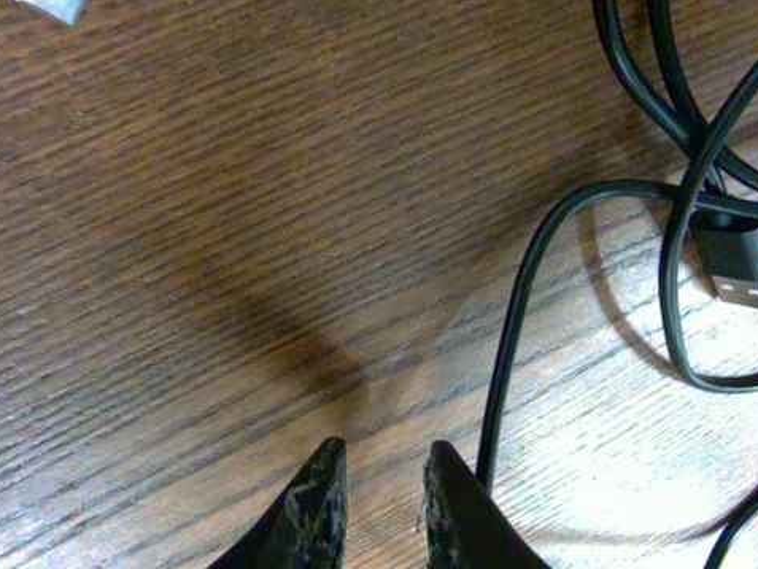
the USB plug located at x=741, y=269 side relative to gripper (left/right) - right
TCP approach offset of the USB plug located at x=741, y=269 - 1.4 inches
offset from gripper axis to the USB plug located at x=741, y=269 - 3.1 inches to the right, 0.9 inches up
